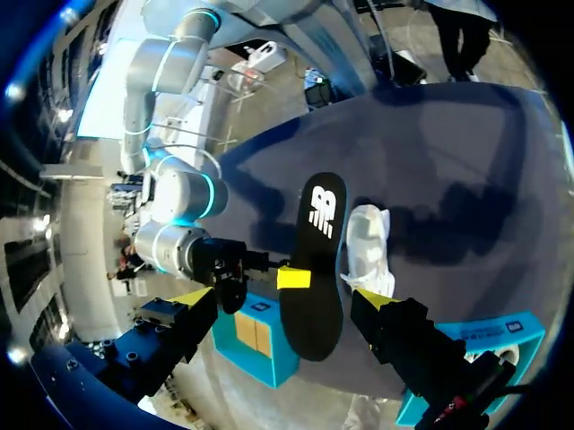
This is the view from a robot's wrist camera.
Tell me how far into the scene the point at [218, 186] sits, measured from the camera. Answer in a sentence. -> I'd estimate 40.4 centimetres.
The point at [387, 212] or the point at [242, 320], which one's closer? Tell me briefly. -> The point at [387, 212].
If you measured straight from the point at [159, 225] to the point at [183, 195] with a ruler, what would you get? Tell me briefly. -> Best guess: 8.6 centimetres.
